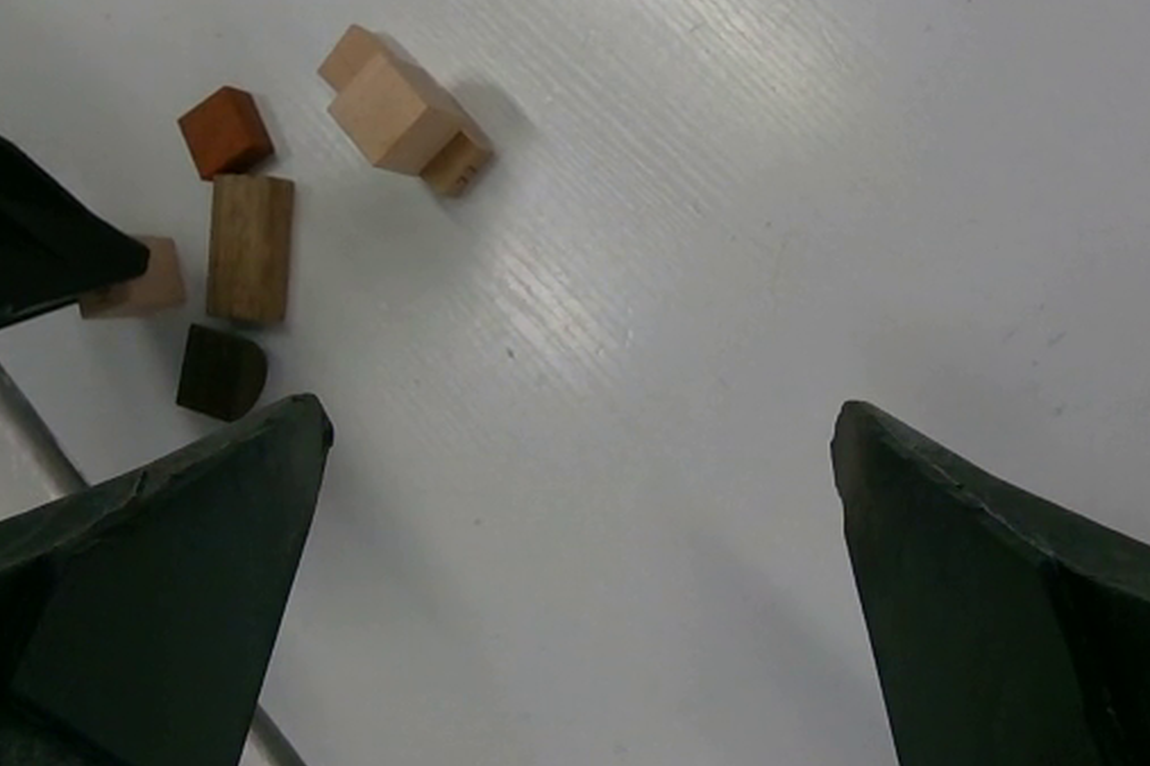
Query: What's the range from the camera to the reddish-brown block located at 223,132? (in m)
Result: 0.364 m
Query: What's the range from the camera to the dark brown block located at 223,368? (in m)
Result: 0.363 m
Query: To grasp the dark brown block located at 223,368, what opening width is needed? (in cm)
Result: 3.4 cm
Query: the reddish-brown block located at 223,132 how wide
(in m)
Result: 0.032 m
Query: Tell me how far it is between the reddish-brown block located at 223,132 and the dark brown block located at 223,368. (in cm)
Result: 9.7 cm
